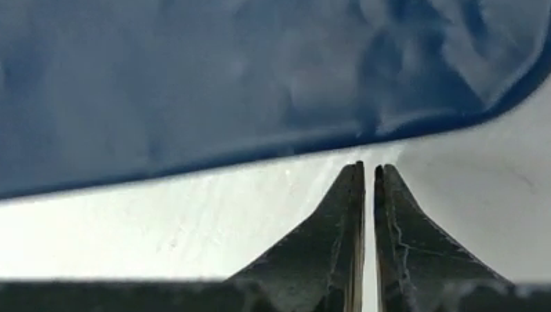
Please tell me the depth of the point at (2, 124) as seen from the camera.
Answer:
13.5 cm
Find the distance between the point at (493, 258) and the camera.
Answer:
15.8 cm
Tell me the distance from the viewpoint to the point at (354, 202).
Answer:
11.5 cm
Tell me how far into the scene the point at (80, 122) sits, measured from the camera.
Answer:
13.1 cm
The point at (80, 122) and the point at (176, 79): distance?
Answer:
2.2 cm
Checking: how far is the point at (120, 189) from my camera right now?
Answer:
20.3 cm
